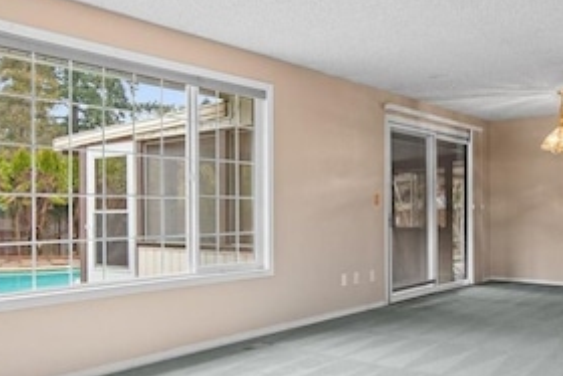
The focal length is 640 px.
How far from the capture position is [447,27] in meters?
4.88

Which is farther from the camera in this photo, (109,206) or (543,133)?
(543,133)

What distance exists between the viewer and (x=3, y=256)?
3997 millimetres

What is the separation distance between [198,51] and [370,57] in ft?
5.44

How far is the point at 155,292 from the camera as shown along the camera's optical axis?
4694 mm

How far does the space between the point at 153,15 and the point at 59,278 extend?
2.00m

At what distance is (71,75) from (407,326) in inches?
151

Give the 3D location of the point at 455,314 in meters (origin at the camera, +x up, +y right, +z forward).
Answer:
(-1.34, 1.84, 6.85)

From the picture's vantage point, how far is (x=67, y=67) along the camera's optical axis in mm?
4235

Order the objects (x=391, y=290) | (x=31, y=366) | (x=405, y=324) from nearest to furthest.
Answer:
1. (x=31, y=366)
2. (x=405, y=324)
3. (x=391, y=290)

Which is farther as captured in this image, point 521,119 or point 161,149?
point 521,119

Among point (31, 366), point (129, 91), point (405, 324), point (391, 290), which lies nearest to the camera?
point (31, 366)

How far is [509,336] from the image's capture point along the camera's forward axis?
5695 mm

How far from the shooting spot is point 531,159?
9.59m

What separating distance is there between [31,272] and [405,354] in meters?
2.83

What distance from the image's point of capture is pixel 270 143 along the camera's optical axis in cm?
580

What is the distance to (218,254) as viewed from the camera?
5.46 meters

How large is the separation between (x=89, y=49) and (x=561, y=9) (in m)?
3.27

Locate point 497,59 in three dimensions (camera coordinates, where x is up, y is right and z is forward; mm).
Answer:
(1189, 1985, 5912)

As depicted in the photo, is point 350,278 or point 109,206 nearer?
point 109,206

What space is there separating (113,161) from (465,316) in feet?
13.4

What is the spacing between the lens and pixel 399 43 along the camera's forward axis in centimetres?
534

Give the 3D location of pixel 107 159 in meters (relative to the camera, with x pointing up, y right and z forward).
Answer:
(0.21, -1.26, 4.56)
